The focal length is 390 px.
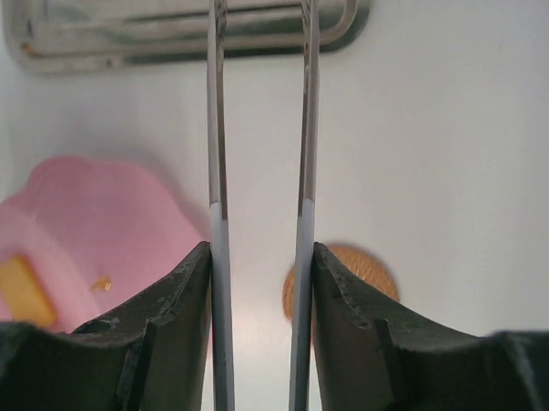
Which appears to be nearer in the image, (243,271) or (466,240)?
(466,240)

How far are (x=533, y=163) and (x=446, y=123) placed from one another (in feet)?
0.23

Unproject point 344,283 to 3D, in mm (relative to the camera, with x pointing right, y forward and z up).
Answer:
(18, 102, -20)

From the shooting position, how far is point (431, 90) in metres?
0.31

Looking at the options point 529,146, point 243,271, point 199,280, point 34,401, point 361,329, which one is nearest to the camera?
point 34,401

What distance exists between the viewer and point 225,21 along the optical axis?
1.098 feet

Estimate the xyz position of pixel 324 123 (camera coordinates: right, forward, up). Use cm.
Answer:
(4.2, 32.8, 6.9)

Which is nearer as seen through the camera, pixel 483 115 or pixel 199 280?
pixel 199 280

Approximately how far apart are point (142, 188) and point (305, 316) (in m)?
0.27

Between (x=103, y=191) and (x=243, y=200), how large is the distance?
0.14 meters

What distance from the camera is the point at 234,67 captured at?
0.34 metres

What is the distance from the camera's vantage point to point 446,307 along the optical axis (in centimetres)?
32.6

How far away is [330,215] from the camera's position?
1.108 feet

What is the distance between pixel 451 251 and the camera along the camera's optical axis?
0.32m

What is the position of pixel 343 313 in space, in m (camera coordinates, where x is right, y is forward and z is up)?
(0.015, 0.085, -0.023)

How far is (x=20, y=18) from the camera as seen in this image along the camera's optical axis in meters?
0.38

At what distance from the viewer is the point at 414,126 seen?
0.31m

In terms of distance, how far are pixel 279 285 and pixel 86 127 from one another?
0.24 meters

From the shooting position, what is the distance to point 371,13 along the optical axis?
1.007ft

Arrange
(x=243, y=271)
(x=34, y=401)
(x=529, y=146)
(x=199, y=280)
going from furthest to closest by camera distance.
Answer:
(x=243, y=271)
(x=529, y=146)
(x=199, y=280)
(x=34, y=401)

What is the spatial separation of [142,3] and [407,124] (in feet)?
0.84

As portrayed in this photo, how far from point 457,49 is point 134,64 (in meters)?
0.28

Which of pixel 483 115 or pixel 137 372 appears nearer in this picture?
pixel 137 372
